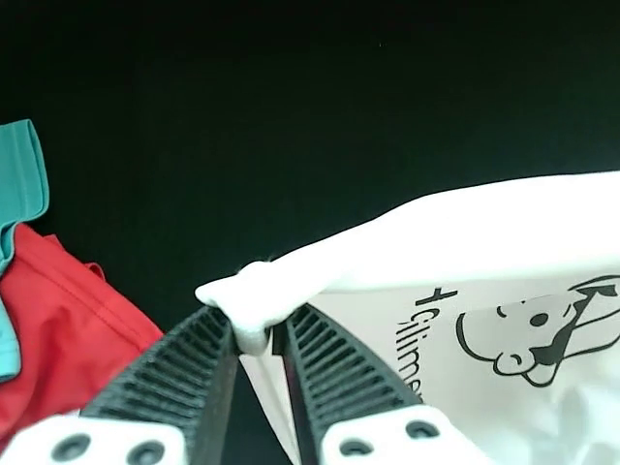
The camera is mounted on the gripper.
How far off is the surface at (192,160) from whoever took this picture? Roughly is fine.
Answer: roughly 0.28 m
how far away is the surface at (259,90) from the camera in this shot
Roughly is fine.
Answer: roughly 0.28 m
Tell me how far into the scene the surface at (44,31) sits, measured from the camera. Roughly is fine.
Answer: roughly 0.30 m
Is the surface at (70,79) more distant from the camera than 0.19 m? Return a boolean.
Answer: true
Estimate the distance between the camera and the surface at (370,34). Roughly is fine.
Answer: roughly 0.28 m
